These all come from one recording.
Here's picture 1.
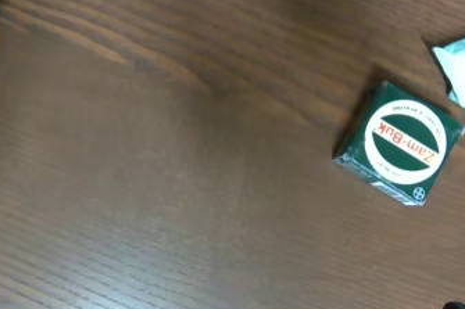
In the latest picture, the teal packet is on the right.
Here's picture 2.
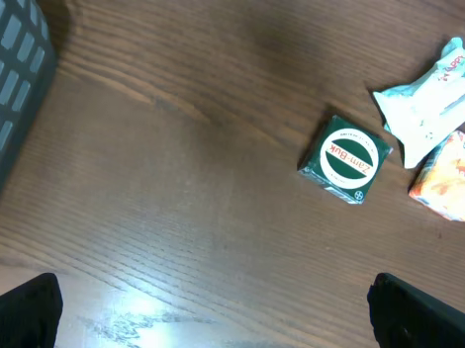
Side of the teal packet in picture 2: right.
